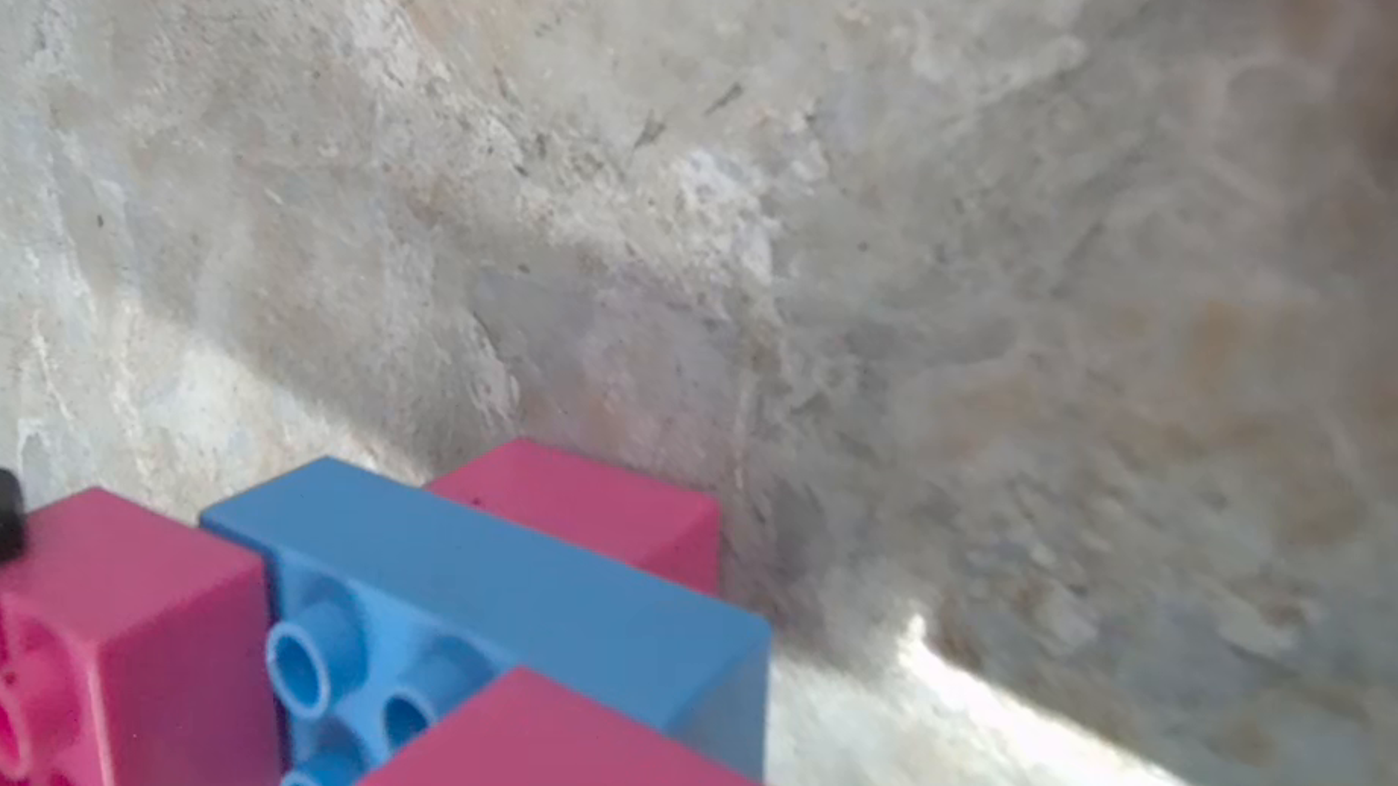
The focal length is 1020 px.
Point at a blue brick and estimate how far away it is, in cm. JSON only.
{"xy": [416, 592], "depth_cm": 10.0}
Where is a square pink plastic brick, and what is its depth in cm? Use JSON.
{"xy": [122, 712], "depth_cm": 9.4}
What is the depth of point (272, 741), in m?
0.110
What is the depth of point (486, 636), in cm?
9.4
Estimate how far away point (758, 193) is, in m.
0.112
